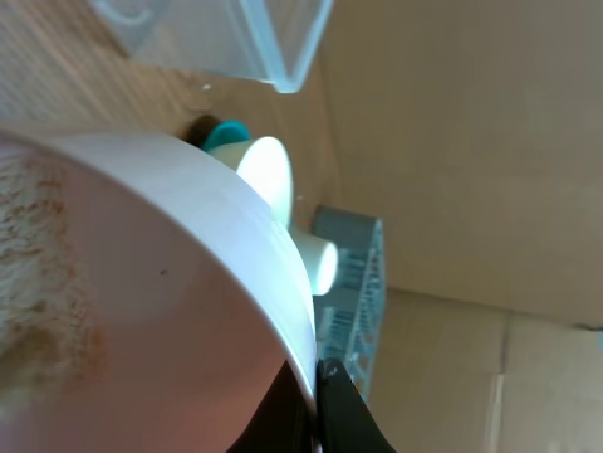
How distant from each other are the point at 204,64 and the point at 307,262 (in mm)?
232

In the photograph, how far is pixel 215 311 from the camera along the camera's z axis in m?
0.123

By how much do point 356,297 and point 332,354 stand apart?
0.090m

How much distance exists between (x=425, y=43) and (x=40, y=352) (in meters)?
0.519

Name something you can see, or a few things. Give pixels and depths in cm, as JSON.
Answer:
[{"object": "bowl", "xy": [136, 277], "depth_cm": 12.5}]

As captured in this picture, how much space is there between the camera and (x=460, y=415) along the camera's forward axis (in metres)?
1.138

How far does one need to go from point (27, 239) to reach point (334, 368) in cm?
9.3

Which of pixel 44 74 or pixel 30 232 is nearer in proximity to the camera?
pixel 30 232

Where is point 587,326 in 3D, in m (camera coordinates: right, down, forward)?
(0.826, 0.289, 1.145)

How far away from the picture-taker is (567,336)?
45.27 inches

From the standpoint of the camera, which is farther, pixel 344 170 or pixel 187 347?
pixel 344 170

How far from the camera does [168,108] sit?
10.98 inches

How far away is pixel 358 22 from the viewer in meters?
0.506

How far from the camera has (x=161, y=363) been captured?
0.134 meters

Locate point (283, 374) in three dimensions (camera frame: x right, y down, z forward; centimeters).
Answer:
(-0.4, 2.9, 7.9)

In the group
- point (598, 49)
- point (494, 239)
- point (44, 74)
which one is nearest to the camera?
point (44, 74)

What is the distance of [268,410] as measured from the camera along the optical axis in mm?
66

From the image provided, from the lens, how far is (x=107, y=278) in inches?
4.97
